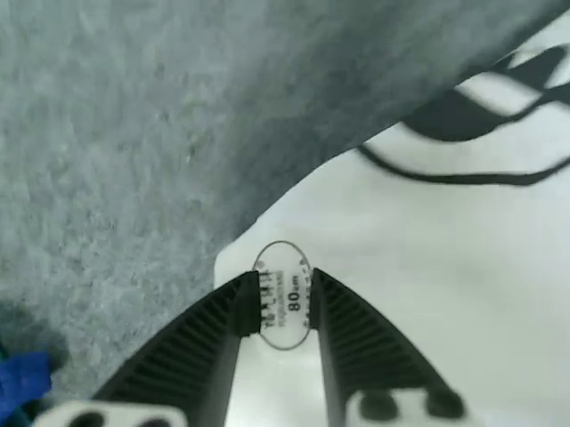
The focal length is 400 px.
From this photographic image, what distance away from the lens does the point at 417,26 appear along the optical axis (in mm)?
145

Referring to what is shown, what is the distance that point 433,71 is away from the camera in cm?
14.5

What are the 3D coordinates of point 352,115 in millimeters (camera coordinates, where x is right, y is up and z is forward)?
(26, 37, 150)

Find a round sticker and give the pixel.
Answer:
(283, 266)

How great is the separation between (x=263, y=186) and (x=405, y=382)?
0.308ft

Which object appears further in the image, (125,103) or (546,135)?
(125,103)

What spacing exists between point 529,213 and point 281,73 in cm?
10.2

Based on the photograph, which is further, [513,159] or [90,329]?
[90,329]

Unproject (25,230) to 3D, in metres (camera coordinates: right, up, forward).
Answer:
(-0.113, -0.007, 0.176)

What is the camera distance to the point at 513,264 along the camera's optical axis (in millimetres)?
136

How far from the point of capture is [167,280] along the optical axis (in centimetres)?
16.6

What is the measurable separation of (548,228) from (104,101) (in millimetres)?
175

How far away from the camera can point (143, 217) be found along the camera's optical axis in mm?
166

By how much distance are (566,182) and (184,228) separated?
141 mm

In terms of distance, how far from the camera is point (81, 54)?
0.168 metres

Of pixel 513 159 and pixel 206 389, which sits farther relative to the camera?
pixel 513 159

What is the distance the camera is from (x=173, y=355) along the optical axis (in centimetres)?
9.2

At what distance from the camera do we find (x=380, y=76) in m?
0.148
